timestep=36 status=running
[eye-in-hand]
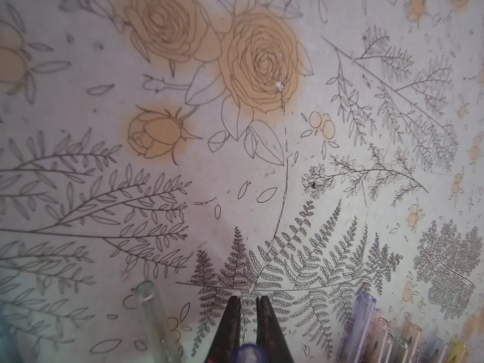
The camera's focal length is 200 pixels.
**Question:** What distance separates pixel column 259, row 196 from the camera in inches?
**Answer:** 4 in

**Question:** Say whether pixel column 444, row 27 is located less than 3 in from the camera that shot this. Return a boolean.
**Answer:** false

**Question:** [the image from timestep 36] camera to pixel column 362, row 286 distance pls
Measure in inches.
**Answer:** 5 in

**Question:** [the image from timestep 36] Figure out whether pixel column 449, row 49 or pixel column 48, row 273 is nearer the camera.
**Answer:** pixel column 48, row 273

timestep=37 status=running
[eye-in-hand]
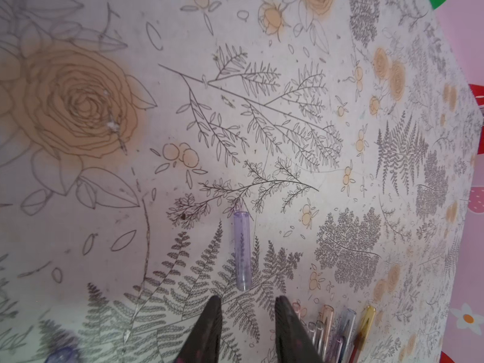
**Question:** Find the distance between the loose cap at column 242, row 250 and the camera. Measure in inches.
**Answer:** 5 in

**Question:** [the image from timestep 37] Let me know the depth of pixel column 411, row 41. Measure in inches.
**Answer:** 9 in

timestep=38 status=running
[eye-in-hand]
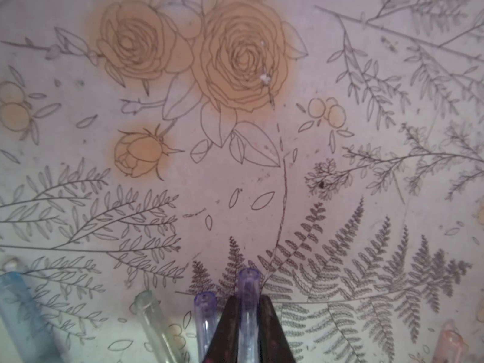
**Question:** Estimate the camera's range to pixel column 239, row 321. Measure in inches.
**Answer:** 3 in

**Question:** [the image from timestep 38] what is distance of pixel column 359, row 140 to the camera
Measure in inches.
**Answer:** 4 in

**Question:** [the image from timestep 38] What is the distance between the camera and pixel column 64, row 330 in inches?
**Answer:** 4 in

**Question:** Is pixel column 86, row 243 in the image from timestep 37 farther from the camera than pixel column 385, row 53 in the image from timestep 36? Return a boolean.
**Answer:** false

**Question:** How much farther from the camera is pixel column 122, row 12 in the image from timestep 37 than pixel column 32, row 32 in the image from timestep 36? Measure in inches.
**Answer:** 1 in

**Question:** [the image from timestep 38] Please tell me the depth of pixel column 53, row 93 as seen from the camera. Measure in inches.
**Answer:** 3 in

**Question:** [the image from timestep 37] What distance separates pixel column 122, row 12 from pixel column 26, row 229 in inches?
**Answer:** 4 in

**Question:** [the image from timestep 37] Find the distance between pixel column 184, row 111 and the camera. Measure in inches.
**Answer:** 4 in

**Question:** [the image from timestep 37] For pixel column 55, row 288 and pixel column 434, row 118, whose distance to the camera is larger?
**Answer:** pixel column 434, row 118

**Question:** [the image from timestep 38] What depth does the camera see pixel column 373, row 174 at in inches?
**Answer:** 4 in

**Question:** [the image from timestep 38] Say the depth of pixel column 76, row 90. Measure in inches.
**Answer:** 3 in

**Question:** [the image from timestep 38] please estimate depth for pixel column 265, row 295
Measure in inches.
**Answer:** 4 in

